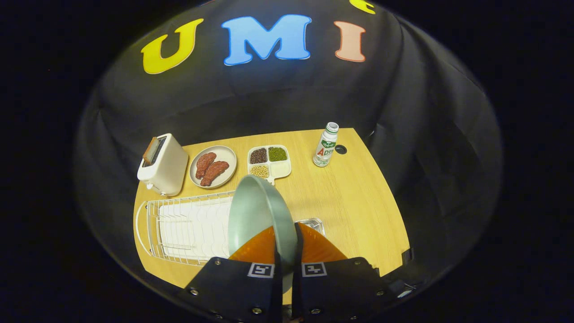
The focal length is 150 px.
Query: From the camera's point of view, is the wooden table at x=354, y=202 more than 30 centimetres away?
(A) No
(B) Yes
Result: (B) Yes
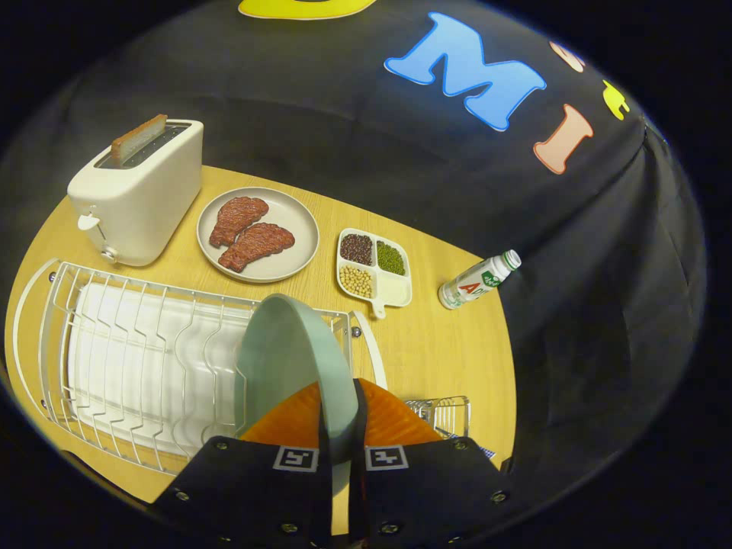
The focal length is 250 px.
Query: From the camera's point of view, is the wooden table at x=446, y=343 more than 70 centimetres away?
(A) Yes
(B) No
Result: (B) No
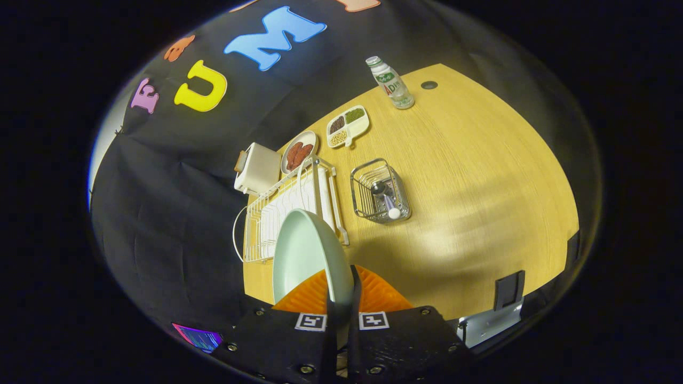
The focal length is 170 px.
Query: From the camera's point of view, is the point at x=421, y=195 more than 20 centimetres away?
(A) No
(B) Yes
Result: (B) Yes
